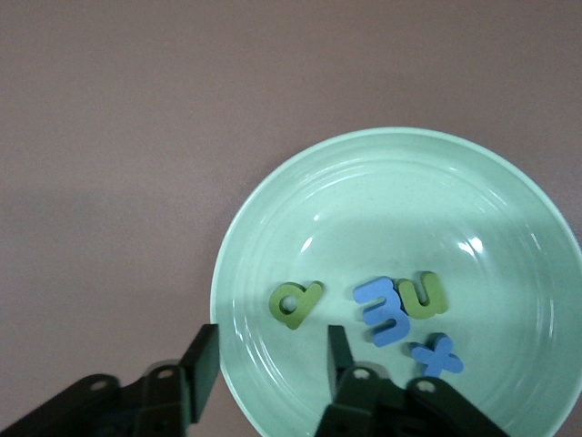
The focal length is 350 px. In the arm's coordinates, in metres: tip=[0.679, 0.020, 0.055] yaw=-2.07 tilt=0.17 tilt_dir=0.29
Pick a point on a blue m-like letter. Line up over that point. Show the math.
Blue m-like letter: at (380, 312)
Spot straight below the gripper: (286, 328)
Gap right in the image ≈ 0.055 m
Gap up in the image ≈ 0.010 m
Image right, in the arm's axes = (cos(yaw), sin(yaw)) = (cos(-2.07), sin(-2.07)) = (-0.479, -0.878)
Image up, in the arm's axes = (-sin(yaw), cos(yaw)) = (0.878, -0.479)
Move = gap right * image right + gap up * image up = 0.055 * (-0.479, -0.878) + 0.010 * (0.878, -0.479) = (-0.018, -0.053) m
Goal = tip + move = (0.679, 0.020) + (-0.018, -0.053) = (0.661, -0.033) m
Length of the move = sqrt((-0.018)^2 + (-0.053)^2) = 0.056 m
Lined up to begin with (within 0.02 m)? 0.056 >= 0.02, so no
